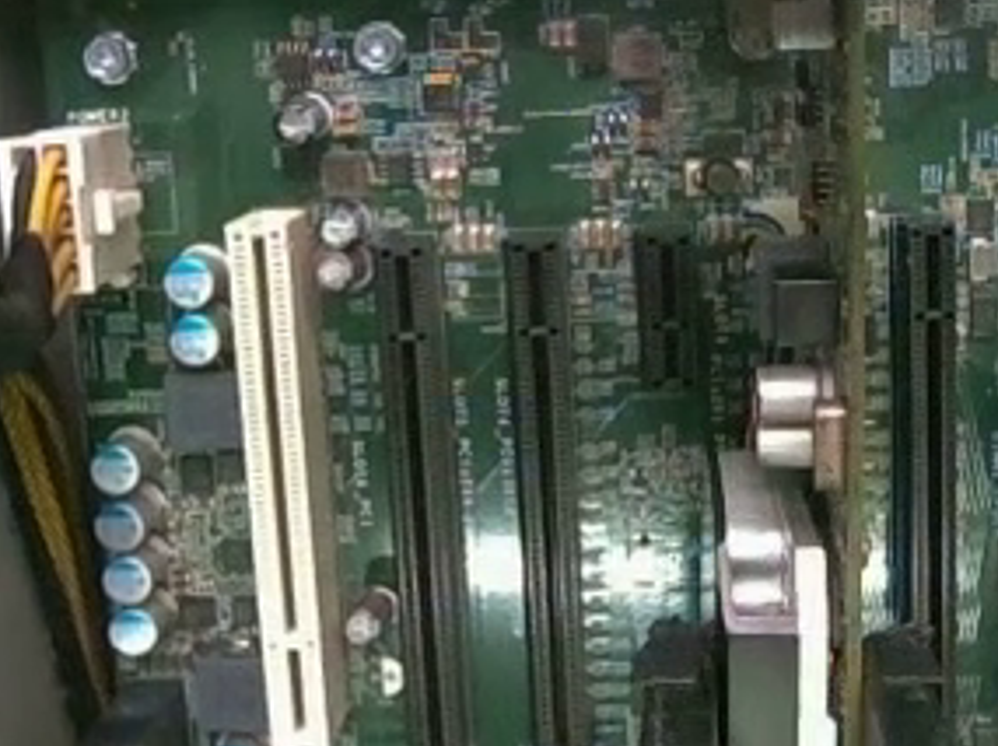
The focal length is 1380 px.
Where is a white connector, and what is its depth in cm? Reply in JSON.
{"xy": [271, 243], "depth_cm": 20.5}
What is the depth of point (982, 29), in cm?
21.9
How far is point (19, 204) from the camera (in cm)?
18.8
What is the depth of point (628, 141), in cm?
21.9
